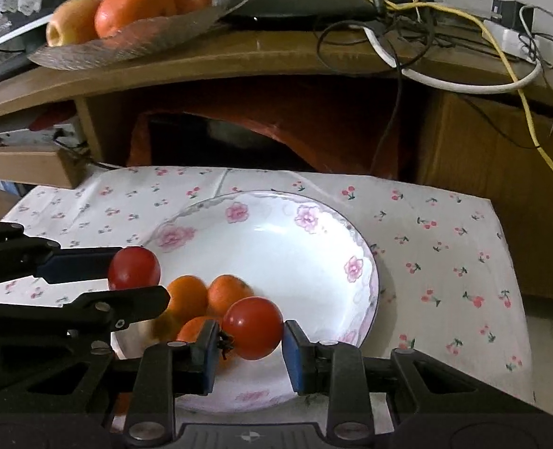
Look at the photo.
Q: i need the depth for the point at column 386, row 257
(in millimetres) Leave out the unit.
A: 271
Q: Camera-to-point at column 326, row 263 range, in millimetres? Leave out the unit.
A: 257
Q: So how far away from us is the point at column 312, row 338 in this picture, in millimetres? Leave out the unit.
A: 216
Q: Tell me the distance between the camera and the point at column 364, row 343. (in millimetres) Leave out the unit.
A: 218
Q: Determine whether the point at column 356, row 310 is positioned at a distance of less than 300 mm from the camera. Reply YES or NO.
A: YES
Q: Identify whichever of the point at column 287, row 64 and the point at column 363, row 399 lies farther from the camera.
A: point at column 287, row 64
Q: The point at column 356, row 310 from the point at column 326, row 263, distance, in millimetres? Leave out the unit.
A: 54
Q: The point at column 386, row 257 from the point at column 363, row 399, distance, in millimetres? Leave out the unit.
A: 217
